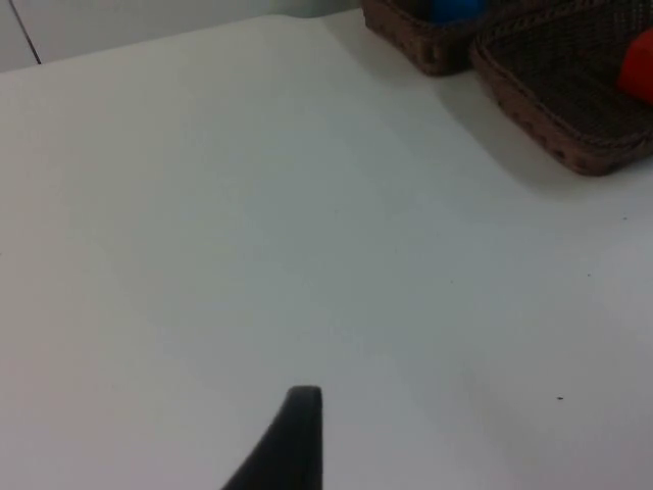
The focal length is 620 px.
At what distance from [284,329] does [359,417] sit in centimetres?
9.0

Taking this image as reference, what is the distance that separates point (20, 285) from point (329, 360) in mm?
258

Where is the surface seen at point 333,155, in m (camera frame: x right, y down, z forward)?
(0.003, -0.095, 0.589)

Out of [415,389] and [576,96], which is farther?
[576,96]

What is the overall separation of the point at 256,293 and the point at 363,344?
96 mm

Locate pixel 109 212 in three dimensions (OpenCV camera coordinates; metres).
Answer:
(-0.194, -0.038, 0.554)

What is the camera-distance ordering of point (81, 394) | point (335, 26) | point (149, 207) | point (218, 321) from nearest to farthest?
point (81, 394)
point (218, 321)
point (149, 207)
point (335, 26)

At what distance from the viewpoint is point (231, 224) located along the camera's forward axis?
1.770ft

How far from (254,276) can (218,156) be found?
0.152 meters

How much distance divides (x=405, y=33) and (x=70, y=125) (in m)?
0.346

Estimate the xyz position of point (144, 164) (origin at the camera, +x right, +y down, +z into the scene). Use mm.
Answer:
(-175, -86, 592)

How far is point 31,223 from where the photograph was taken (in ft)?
1.805

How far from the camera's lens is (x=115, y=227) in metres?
0.543

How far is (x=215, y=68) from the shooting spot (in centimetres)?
68.6

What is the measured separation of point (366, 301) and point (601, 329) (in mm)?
171

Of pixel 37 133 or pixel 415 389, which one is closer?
pixel 415 389

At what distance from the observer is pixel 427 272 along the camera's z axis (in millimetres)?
497

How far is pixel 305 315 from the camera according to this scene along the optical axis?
47.6 cm

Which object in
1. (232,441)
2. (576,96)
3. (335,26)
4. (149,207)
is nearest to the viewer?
(232,441)

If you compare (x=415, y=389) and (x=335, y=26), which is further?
(x=335, y=26)

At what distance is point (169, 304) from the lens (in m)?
0.488

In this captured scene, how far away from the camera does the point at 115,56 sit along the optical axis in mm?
709

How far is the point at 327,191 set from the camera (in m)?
0.559
